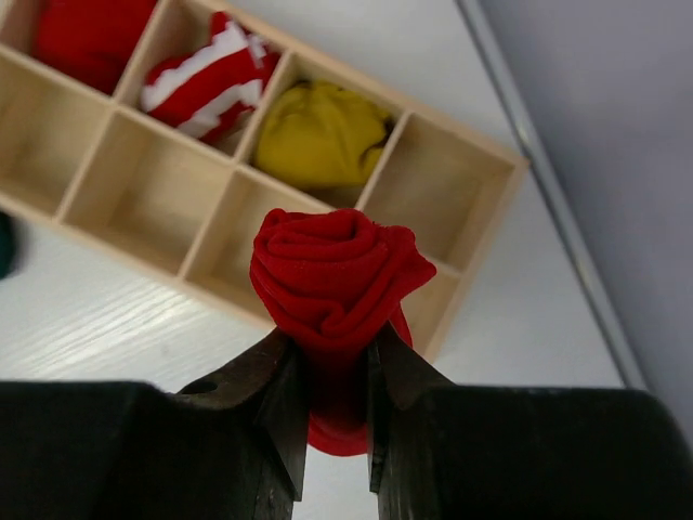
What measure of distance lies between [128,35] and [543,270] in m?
0.318

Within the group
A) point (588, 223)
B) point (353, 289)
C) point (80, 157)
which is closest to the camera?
point (353, 289)

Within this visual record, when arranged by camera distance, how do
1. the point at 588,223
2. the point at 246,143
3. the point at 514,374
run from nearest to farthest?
1. the point at 246,143
2. the point at 514,374
3. the point at 588,223

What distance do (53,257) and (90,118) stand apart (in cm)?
9.9

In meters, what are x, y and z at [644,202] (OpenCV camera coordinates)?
(0.191, -0.037, 0.278)

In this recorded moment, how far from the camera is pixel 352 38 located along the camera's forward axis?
303 mm

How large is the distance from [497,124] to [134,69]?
24.2 cm

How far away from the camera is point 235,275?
30.3 centimetres

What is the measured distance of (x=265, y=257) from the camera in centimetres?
11.4

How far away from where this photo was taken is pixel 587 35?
10.28 inches

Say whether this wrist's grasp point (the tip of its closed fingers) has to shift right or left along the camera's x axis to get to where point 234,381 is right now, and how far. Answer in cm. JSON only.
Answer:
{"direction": "left", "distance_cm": 1.7}

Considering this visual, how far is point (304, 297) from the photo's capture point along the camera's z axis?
11.1 centimetres

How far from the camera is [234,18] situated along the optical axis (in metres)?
0.246

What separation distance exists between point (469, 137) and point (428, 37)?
0.332ft

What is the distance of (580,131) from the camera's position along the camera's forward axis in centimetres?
30.5

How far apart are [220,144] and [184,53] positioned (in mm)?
61

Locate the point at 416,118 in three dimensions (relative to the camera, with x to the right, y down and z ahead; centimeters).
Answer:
(3.7, -8.5, 26.0)

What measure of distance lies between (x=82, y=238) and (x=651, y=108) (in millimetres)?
336

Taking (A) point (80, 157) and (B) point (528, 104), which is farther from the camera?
(B) point (528, 104)

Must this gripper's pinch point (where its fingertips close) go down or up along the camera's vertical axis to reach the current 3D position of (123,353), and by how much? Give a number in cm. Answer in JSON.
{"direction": "down", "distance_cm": 4.9}

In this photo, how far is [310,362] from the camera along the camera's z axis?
0.091m

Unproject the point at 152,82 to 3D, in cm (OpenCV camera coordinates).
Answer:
(-12.4, -10.7, 25.7)

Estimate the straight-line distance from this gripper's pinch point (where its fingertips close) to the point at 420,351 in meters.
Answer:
0.133

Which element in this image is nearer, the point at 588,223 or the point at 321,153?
the point at 321,153

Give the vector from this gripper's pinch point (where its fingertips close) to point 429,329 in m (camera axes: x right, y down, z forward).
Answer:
(0.052, 0.027, 0.119)

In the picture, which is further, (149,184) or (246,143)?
(149,184)

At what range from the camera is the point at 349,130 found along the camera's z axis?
0.261 metres
